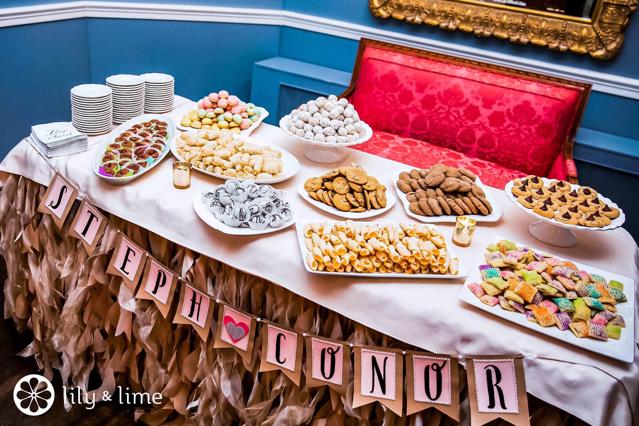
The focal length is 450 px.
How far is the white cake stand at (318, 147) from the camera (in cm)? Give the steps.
Opposite edges: (280, 127), (372, 134)
Physical size ≈ 34.0 cm
Apparent size = √((372 - 280)² + (134 - 127)²) = 92 px
Depth = focal length × physical size / apparent size = 450 × 34.0 / 92 = 166.3 cm
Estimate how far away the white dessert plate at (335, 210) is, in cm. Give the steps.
Opposite edges: (297, 191), (395, 201)
Physical size ≈ 29.0 cm
Apparent size = √((395 - 297)² + (201 - 191)²) = 99 px
Depth = focal length × physical size / apparent size = 450 × 29.0 / 99 = 131.8 cm
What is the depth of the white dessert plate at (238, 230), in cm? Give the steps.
Opposite edges: (192, 202), (293, 223)
Physical size ≈ 27.6 cm
Apparent size = √((293 - 192)² + (223 - 202)²) = 103 px
Depth = focal length × physical size / apparent size = 450 × 27.6 / 103 = 120.6 cm
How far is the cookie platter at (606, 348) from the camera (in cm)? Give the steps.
Opposite edges: (471, 268), (634, 322)
Physical size ≈ 37.1 cm
Apparent size = √((634 - 471)² + (322 - 268)²) = 172 px
Depth = focal length × physical size / apparent size = 450 × 37.1 / 172 = 97.1 cm
